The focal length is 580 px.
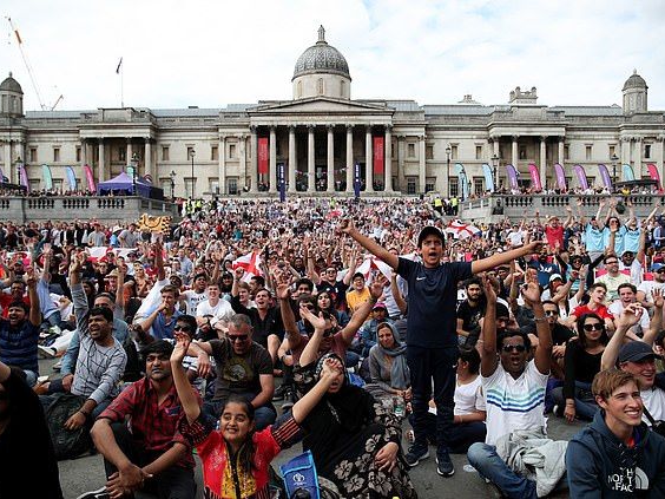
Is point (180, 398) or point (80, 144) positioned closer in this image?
point (180, 398)

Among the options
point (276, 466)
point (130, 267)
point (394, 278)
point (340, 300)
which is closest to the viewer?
point (276, 466)

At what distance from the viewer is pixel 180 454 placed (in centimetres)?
516

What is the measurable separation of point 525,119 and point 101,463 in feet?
223

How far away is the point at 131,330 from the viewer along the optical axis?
8.95 meters

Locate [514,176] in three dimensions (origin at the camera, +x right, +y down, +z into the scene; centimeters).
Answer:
(1458, -585, 4671)

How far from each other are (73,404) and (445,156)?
215ft

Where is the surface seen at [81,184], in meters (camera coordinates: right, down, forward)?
(-29.96, -7.76, 69.38)

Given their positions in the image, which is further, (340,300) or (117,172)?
(117,172)

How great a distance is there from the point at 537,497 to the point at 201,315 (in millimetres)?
6286

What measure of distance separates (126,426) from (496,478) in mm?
3386

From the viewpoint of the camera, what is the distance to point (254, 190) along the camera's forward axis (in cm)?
6443

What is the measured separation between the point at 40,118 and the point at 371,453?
77763mm

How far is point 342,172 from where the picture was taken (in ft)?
224

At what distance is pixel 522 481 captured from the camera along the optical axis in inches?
206

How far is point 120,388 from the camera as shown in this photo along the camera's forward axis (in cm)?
766

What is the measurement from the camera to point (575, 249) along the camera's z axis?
14.8 metres

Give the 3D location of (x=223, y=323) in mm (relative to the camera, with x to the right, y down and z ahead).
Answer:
(-1363, 928, 7267)

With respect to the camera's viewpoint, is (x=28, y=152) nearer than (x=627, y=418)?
No

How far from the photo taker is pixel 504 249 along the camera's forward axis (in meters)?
16.4

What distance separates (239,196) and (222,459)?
57.1 m

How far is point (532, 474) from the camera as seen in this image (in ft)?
17.6

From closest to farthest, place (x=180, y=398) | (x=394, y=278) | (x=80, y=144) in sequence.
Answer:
(x=180, y=398), (x=394, y=278), (x=80, y=144)
